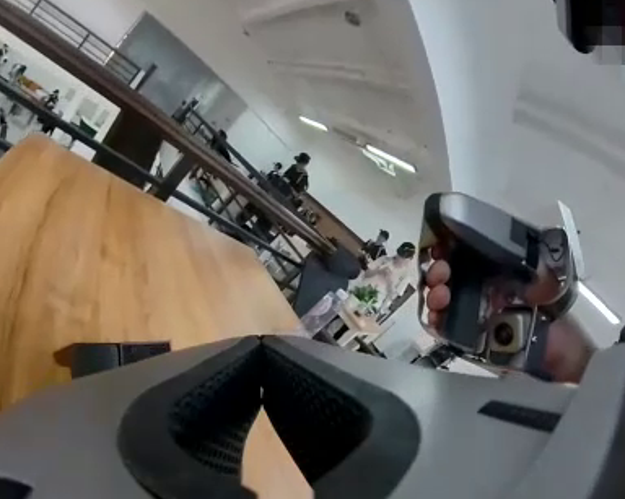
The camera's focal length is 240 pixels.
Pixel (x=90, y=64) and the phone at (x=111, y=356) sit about 0.8 meters from each other.
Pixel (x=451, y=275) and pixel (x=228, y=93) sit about 6.7 meters from each other.
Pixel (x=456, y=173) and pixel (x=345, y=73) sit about 3.2 meters from each other.
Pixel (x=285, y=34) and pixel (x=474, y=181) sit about 4.3 meters from each other.
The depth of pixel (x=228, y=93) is 5.1 meters.
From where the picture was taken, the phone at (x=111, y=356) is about 0.2 meters away.
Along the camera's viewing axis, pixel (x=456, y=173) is 1.9 meters out.
